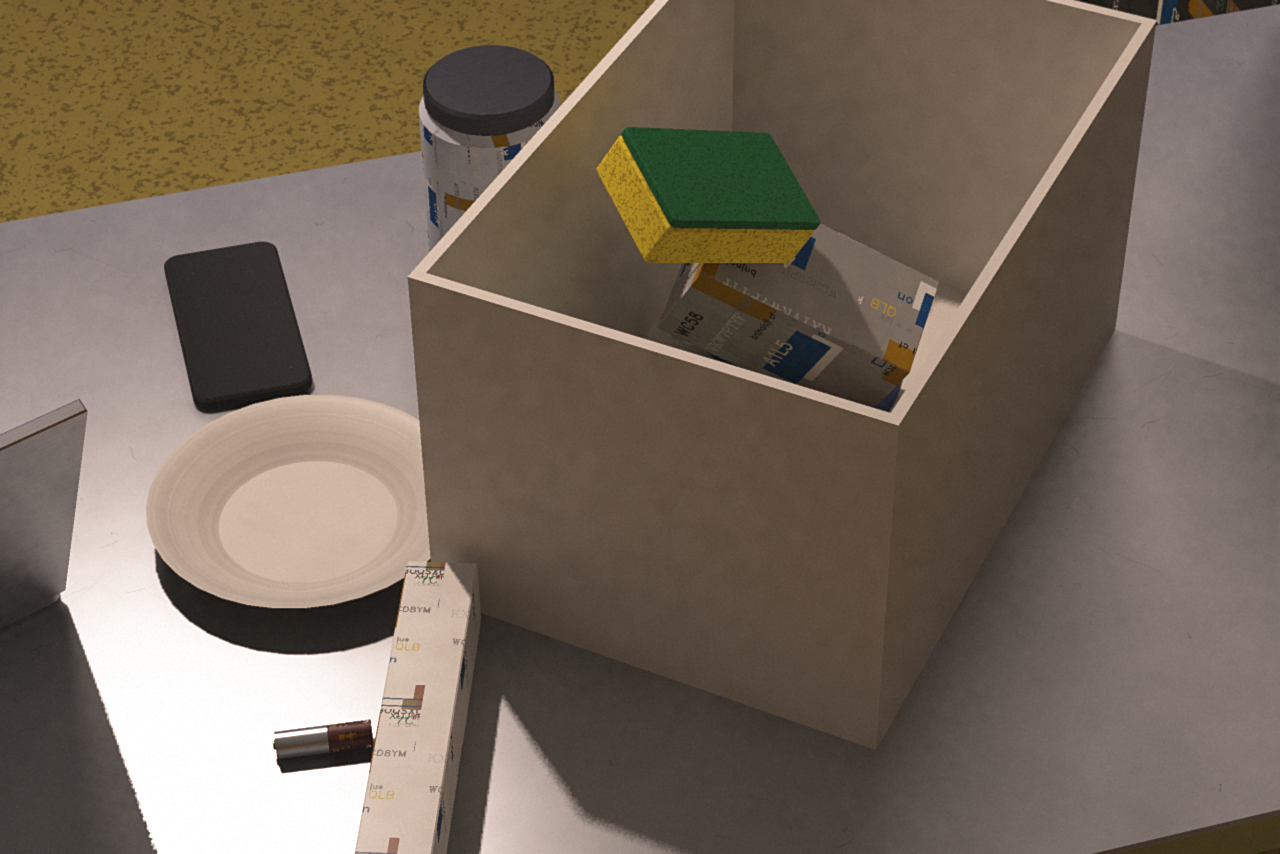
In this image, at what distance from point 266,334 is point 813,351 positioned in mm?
356

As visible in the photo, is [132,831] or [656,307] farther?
[656,307]

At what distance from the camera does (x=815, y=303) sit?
1.489 meters

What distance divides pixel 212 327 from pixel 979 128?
18.68 inches

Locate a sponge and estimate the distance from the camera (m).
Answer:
(707,196), 1.420 m

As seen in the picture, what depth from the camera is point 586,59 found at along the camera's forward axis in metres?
3.066

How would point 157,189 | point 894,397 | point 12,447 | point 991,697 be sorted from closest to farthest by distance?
point 12,447
point 991,697
point 894,397
point 157,189

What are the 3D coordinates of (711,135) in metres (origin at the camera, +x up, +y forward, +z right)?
(0.154, 1.457, 0.038)

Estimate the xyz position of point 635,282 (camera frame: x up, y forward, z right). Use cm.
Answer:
(8.5, 162.4, -0.3)

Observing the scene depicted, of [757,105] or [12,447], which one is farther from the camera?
[757,105]

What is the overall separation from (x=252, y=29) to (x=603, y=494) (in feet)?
6.058

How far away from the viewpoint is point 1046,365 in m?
1.520

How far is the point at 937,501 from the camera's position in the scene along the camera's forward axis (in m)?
1.379

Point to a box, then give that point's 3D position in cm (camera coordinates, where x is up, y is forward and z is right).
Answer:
(808, 316), at (6.0, 148.4, 9.1)

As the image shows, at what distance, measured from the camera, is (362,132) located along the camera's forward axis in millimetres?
2963

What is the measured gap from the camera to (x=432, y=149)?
1642 mm

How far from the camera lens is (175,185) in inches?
113.87

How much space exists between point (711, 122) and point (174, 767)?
20.57 inches

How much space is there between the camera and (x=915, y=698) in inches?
56.64
